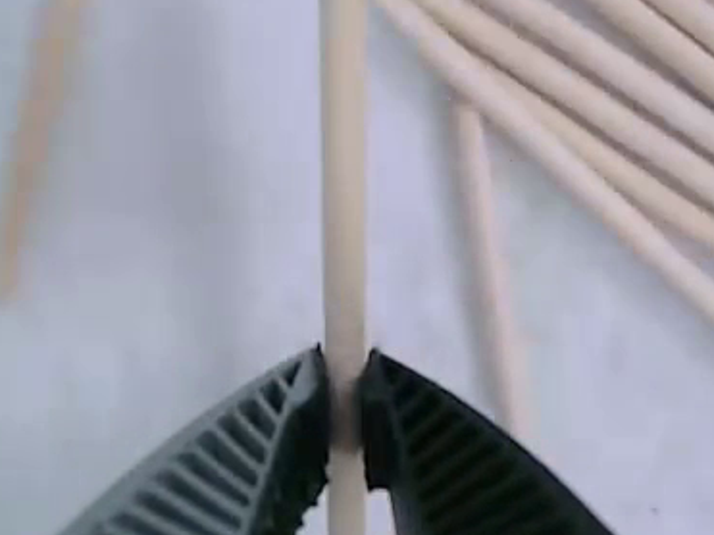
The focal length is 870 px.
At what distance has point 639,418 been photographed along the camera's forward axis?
173 millimetres

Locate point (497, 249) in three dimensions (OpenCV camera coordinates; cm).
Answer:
(2.6, -0.3, 16.4)

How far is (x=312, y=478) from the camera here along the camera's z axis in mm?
122

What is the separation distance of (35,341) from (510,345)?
93 mm

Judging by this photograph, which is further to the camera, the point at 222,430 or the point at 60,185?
the point at 60,185

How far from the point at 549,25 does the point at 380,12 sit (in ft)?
0.101

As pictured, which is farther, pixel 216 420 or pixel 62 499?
pixel 62 499

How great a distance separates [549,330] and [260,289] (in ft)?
0.185

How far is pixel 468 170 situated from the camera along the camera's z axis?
0.525 ft

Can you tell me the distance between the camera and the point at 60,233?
166 millimetres

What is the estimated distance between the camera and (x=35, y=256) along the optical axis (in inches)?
6.62

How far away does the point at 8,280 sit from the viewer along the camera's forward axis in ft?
0.556

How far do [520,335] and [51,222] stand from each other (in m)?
0.092

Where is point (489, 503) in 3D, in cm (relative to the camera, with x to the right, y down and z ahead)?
(1.5, 2.7, 10.3)

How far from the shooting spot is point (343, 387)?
0.451 ft

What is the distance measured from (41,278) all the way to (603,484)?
0.386 ft

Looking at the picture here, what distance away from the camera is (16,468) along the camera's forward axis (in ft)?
0.599

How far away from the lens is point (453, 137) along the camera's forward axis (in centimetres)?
16.1

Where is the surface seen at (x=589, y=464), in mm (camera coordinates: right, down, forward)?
(46, 39, 177)

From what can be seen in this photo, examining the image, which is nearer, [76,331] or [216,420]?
[216,420]

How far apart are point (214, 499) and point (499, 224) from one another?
0.082 meters
